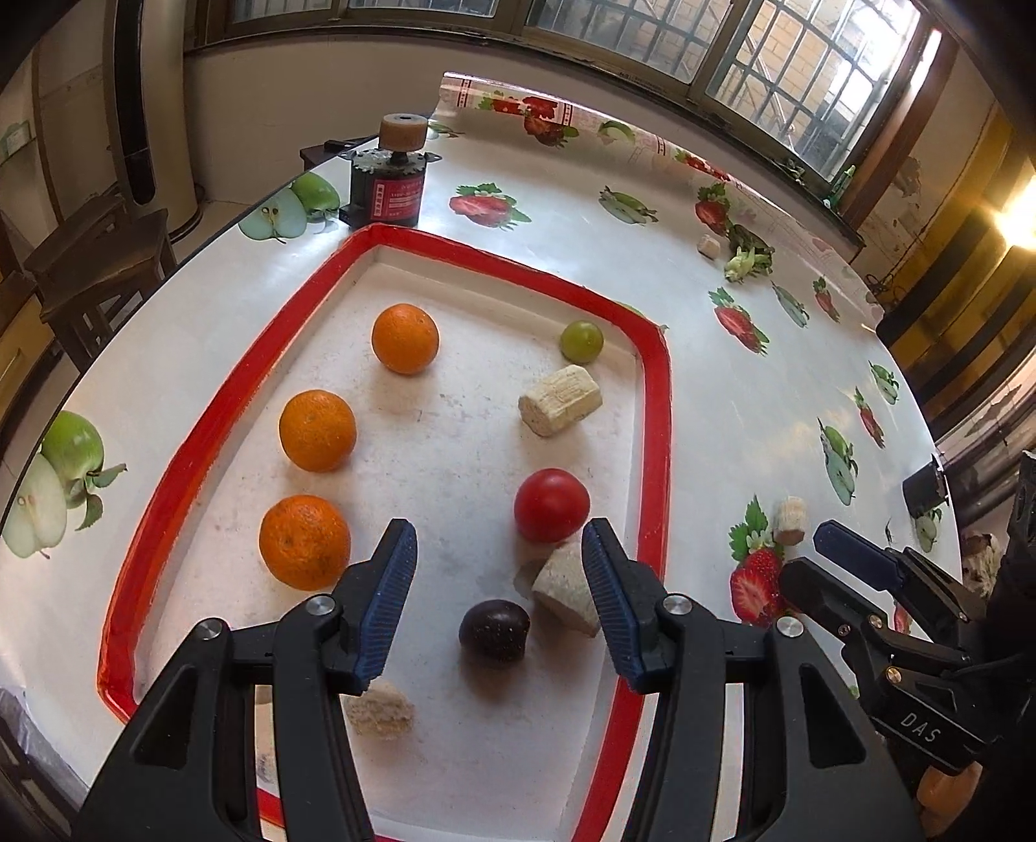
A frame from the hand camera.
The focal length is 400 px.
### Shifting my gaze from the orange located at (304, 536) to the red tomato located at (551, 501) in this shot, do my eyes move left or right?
right

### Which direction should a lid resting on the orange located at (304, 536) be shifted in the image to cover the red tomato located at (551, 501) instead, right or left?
right

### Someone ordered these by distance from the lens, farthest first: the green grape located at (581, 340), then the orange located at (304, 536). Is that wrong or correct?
correct

